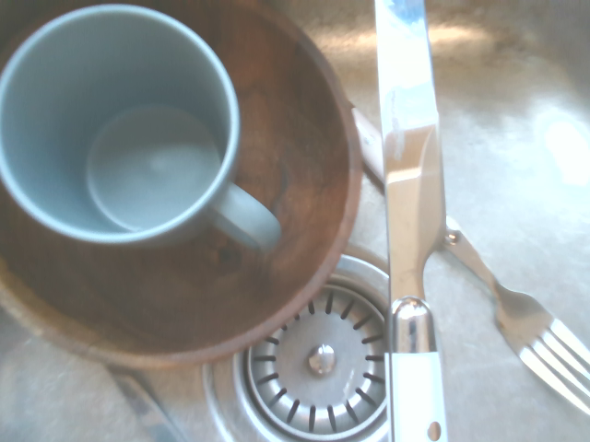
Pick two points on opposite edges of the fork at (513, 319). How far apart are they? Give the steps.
True size ≈ 2.4 cm
Endpoints: (501, 332), (534, 299)
Apparent size = √((534 - 501)² + (332 - 299)²) = 47 px
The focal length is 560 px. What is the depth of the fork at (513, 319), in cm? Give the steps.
Distance from the camera = focal length × true size / apparent size = 560 × 2.4 / 47 = 28.6 cm
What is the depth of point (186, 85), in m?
0.25
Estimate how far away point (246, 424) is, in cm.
27.4
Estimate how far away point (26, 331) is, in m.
0.27
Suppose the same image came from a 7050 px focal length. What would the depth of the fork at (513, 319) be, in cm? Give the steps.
Distance from the camera = focal length × true size / apparent size = 7050 × 2.4 / 47 = 360.0 cm
